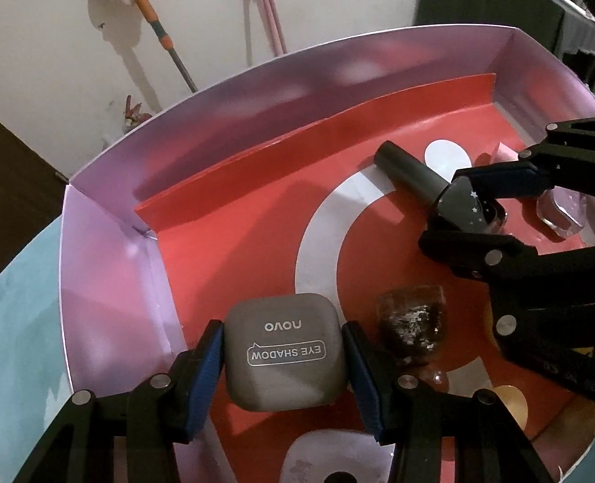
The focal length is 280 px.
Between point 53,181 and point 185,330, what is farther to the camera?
point 53,181

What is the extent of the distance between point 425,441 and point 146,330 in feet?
0.418

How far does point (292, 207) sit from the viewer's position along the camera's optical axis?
15.0cm

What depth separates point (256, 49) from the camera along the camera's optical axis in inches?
35.37

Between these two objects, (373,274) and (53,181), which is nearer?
(373,274)

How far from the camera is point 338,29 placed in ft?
3.054

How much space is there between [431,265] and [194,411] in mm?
123

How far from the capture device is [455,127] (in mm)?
154

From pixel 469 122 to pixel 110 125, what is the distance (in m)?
1.174

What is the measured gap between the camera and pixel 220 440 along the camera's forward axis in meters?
0.108

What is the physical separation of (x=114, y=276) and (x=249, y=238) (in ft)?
0.239

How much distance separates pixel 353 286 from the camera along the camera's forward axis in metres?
0.132

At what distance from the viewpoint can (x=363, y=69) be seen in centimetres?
12.4

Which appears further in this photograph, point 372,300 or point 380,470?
point 372,300

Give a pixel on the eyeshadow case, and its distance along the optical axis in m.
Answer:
(283, 351), 0.099 m

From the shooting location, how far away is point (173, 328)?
0.133 meters

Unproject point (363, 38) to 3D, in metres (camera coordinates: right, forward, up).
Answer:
(0.034, 0.108, 0.100)

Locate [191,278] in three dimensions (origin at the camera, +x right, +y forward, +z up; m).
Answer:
(-0.057, 0.143, -0.020)
